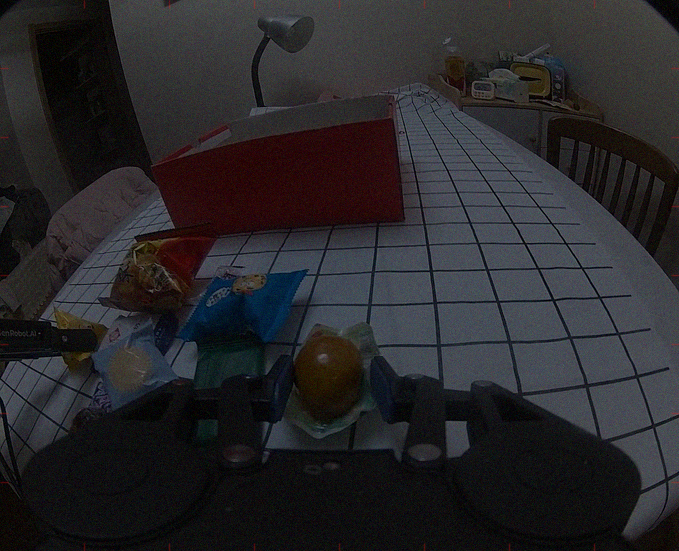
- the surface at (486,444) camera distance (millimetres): 55
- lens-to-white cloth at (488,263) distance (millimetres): 241
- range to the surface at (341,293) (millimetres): 245
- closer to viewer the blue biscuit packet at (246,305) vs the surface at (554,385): surface at (554,385)
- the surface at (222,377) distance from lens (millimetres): 187
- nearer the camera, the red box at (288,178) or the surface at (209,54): red box at (288,178)
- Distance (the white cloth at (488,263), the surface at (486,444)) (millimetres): 216
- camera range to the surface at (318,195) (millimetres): 307
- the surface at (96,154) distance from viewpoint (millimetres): 2561
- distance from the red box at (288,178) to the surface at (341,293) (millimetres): 134
